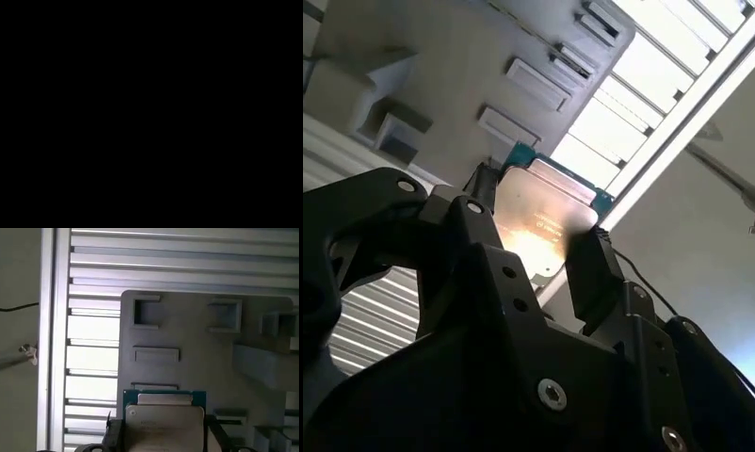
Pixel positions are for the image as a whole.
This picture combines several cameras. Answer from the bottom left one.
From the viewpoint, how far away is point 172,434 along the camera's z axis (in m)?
0.16

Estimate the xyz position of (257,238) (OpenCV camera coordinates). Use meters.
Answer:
(0.136, -0.128, 0.365)

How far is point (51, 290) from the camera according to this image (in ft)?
1.20

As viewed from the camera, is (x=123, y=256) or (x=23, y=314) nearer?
(x=123, y=256)

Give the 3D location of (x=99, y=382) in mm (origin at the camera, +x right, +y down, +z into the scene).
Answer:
(-66, 55, 375)

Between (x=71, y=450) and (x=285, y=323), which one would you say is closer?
(x=285, y=323)

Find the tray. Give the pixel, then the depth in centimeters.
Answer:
[199,346], 36.6 centimeters

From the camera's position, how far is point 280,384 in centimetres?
23.1

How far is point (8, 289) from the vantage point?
1.19 metres

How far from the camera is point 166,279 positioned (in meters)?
0.37

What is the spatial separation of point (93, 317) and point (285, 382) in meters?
0.24

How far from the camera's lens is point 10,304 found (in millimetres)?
1190

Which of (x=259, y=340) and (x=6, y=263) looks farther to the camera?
(x=6, y=263)

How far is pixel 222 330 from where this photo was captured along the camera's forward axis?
1.101 feet

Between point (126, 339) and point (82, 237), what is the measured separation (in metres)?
0.14

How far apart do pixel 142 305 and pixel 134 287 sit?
0.03m

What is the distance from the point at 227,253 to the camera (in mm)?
366

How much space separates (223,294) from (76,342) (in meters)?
0.20
